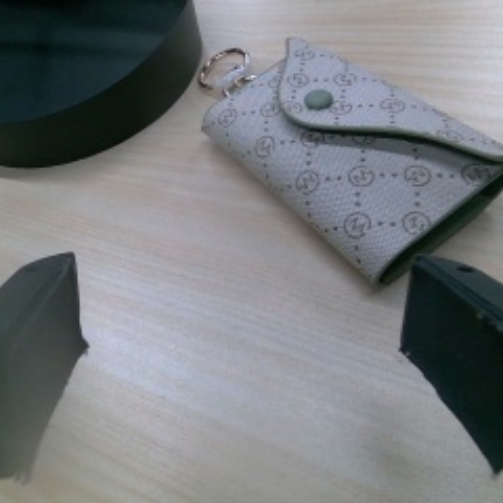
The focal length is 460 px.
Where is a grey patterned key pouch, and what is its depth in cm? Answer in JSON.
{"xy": [388, 172], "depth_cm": 15.3}
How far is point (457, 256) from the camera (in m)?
0.156
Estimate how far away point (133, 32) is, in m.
0.271
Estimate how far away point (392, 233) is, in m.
0.144
